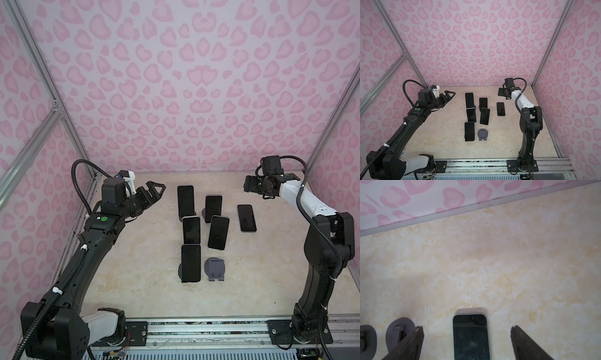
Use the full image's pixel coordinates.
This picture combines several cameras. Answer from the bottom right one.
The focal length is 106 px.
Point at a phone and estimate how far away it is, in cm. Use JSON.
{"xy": [471, 338], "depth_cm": 20.6}
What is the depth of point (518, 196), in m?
0.26
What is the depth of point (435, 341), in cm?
22.8
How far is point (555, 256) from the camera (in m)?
0.21
